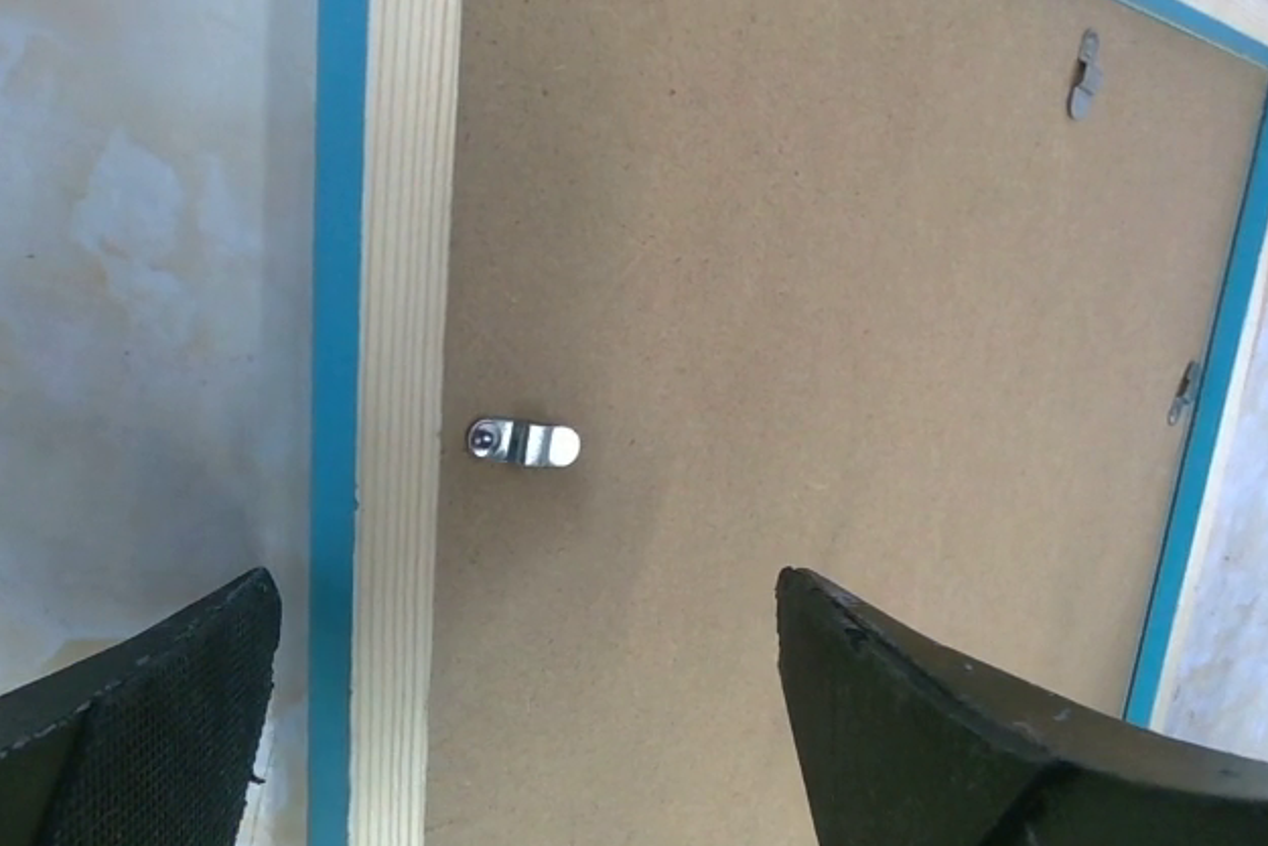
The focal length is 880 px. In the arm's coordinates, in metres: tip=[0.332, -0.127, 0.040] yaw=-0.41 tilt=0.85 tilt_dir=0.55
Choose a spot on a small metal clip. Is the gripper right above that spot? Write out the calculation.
Small metal clip: at (520, 443)
Spot straight below the gripper: (463, 561)
Error right in the picture: about 0.011 m
Error up in the picture: about 0.021 m
Picture right, in the arm's axes = (cos(yaw), sin(yaw)) = (cos(-0.41), sin(-0.41)) = (0.917, -0.399)
Picture up, in the arm's axes = (-sin(yaw), cos(yaw)) = (0.399, 0.917)
Move = error right * picture right + error up * picture up = 0.011 * (0.917, -0.399) + 0.021 * (0.399, 0.917) = (0.018, 0.015) m
Target = tip + move = (0.332, -0.127) + (0.018, 0.015) = (0.350, -0.112) m
Distance to move = sqrt(0.018^2 + 0.015^2) = 0.023 m
Lined up (within 0.02 m)? 0.023 >= 0.02, so no
